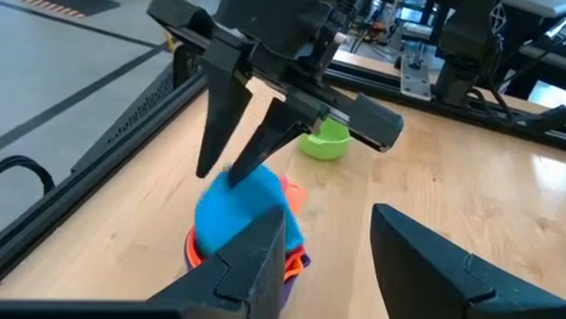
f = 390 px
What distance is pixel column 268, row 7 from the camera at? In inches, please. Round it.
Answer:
8 inches
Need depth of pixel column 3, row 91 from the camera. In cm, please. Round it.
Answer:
198 centimetres
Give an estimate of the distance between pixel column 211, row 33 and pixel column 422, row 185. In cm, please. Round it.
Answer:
32 centimetres
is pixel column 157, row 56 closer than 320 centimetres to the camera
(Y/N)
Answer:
Y
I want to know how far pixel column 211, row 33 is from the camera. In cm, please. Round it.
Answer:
26 centimetres
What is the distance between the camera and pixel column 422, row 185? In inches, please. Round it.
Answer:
18 inches
